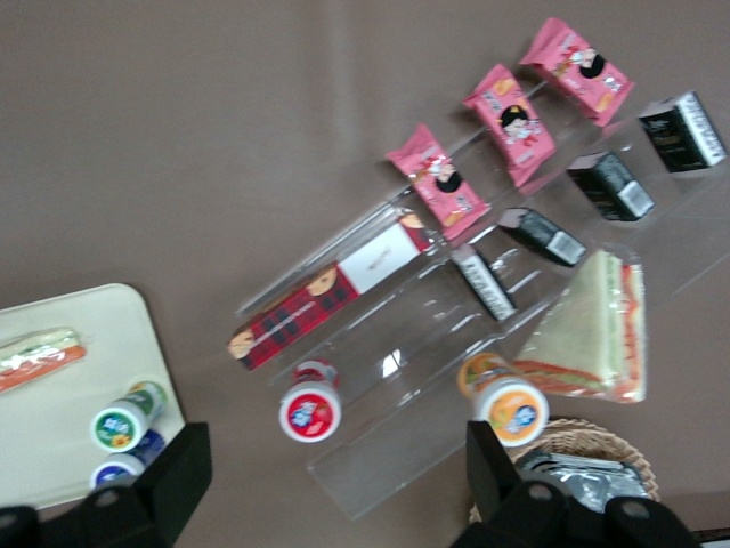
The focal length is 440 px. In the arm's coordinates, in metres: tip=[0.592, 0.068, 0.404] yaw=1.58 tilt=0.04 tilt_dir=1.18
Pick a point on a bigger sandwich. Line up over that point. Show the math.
Bigger sandwich: pixel (593, 325)
Where the gripper would land: (352, 285)
Gap right in the image ~ 0.199 m
Gap up in the image ~ -0.022 m
Image right, in the arm's axes = (cos(yaw), sin(yaw)) = (cos(1.58), sin(1.58)) = (-0.009, 1.000)
Image up, in the arm's axes = (-sin(yaw), cos(yaw)) = (-1.000, -0.009)
Move = gap right * image right + gap up * image up = 0.199 * (-0.009, 1.000) + (-0.022) * (-1.000, -0.009) = (0.020, 0.199) m
New position = tip + move = (0.592, 0.068) + (0.020, 0.199) = (0.612, 0.267) m
Length of the move = sqrt(0.020**2 + 0.199**2) = 0.200 m
Lined up already (within 0.02 m)? 0.200 >= 0.02, so no
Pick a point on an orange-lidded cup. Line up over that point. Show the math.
Orange-lidded cup: pixel (510, 409)
Where the gripper would land: (352, 285)
Gap right in the image ~ 0.126 m
Gap up in the image ~ -0.084 m
Image right, in the arm's axes = (cos(yaw), sin(yaw)) = (cos(1.58), sin(1.58)) = (-0.009, 1.000)
Image up, in the arm's axes = (-sin(yaw), cos(yaw)) = (-1.000, -0.009)
Move = gap right * image right + gap up * image up = 0.126 * (-0.009, 1.000) + (-0.084) * (-1.000, -0.009) = (0.083, 0.127) m
New position = tip + move = (0.592, 0.068) + (0.083, 0.127) = (0.675, 0.195) m
Length of the move = sqrt(0.083**2 + 0.127**2) = 0.152 m
Lined up already (within 0.02 m)? 0.152 >= 0.02, so no
